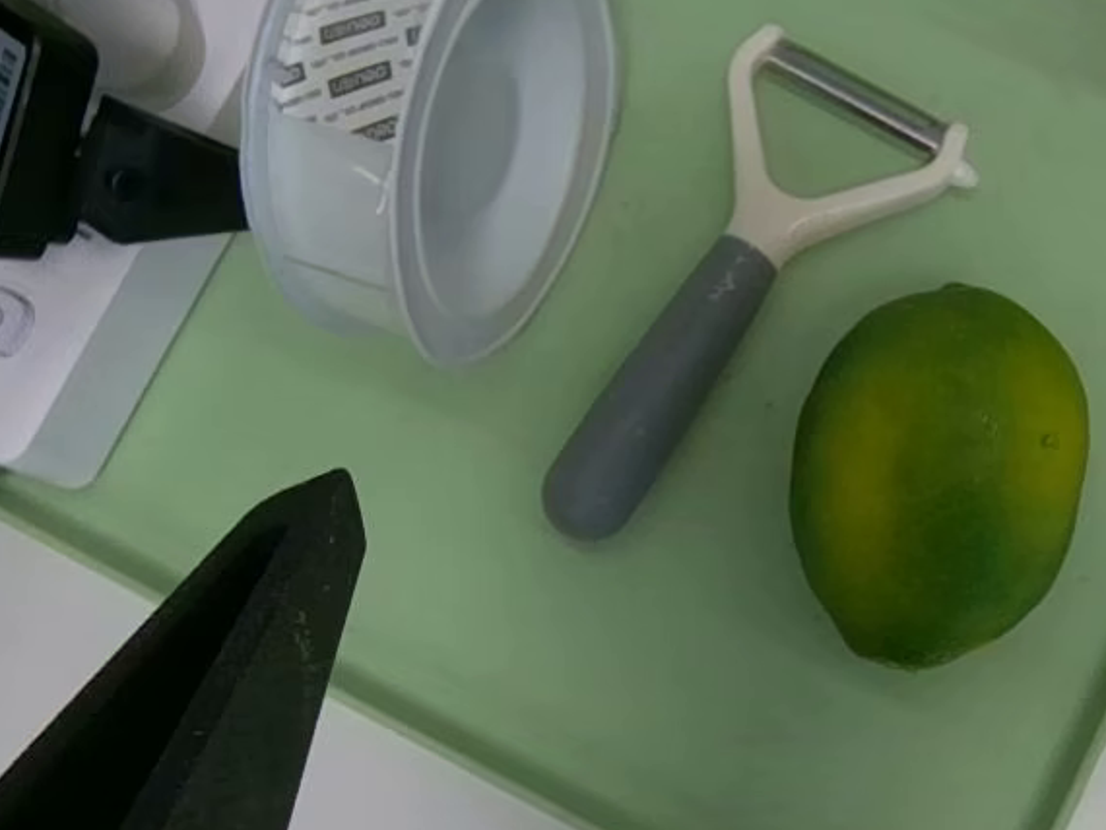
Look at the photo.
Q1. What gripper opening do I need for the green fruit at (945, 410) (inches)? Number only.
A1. 2.4

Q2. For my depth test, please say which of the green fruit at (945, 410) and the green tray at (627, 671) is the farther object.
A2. green tray

